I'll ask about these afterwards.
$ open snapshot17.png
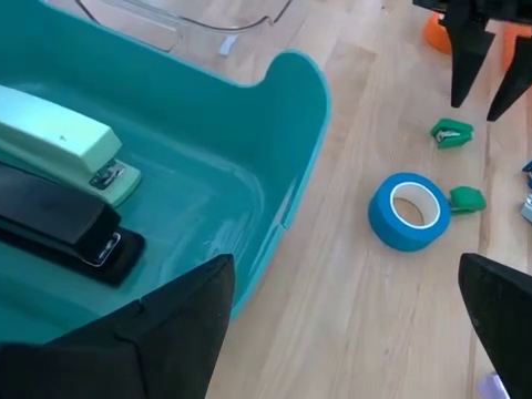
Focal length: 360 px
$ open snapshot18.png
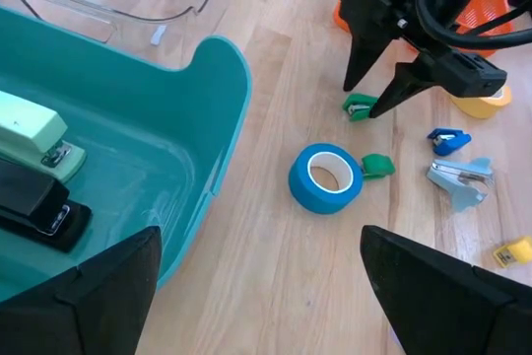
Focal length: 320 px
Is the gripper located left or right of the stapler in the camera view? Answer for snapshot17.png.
right
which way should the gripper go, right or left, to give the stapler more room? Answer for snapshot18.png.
right
